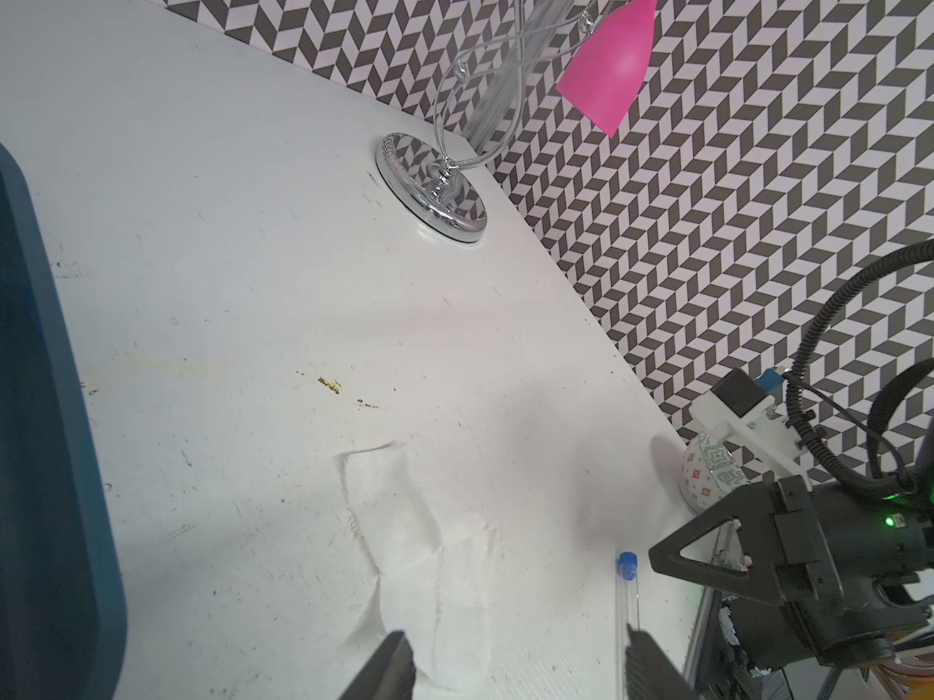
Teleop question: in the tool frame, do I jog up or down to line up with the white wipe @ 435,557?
down
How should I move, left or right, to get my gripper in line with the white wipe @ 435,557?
left
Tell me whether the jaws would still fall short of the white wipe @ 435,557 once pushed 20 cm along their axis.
nope
